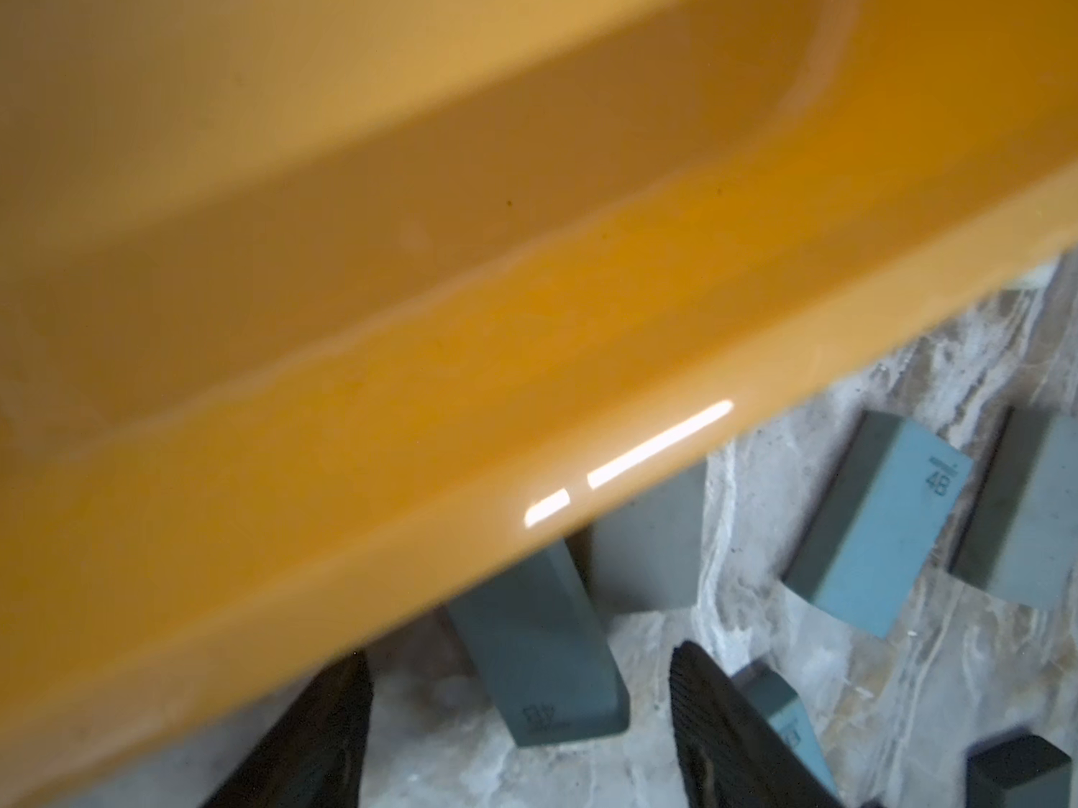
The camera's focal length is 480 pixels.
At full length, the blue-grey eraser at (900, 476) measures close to 4 centimetres.
